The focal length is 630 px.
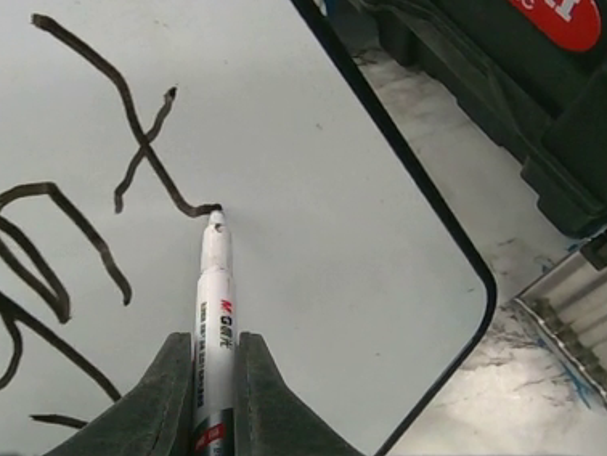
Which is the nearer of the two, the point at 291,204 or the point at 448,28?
the point at 291,204

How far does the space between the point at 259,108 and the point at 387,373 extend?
0.442ft

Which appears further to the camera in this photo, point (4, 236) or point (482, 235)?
point (482, 235)

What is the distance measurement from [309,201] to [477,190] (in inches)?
6.00

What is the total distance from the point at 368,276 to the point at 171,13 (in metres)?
0.117

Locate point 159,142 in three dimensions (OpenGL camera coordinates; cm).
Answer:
(-3.8, 2.3, -16.5)

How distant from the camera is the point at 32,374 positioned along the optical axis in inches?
6.64

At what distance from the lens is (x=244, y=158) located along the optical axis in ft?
0.595

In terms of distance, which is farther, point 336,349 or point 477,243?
point 477,243

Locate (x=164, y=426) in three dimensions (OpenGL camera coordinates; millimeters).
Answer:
(-21, -29, -91)

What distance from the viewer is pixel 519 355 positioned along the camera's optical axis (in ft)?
0.990

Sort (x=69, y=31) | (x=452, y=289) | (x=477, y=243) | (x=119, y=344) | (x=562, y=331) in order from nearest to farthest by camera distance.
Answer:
(x=69, y=31)
(x=119, y=344)
(x=452, y=289)
(x=562, y=331)
(x=477, y=243)

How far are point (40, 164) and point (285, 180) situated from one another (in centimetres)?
7.2

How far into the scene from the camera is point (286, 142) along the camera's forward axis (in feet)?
0.616

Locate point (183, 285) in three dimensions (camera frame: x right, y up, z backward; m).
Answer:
(-0.036, -0.017, -0.186)

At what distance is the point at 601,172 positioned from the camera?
19.9cm

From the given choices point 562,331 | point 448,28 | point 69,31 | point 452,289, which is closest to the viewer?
point 69,31

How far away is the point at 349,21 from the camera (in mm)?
363

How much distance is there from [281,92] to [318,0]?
0.146 m

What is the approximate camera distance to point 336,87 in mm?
190

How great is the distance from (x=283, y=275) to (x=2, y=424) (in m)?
0.096

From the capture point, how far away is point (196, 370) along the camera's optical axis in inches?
5.08

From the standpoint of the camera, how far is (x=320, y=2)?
307 mm
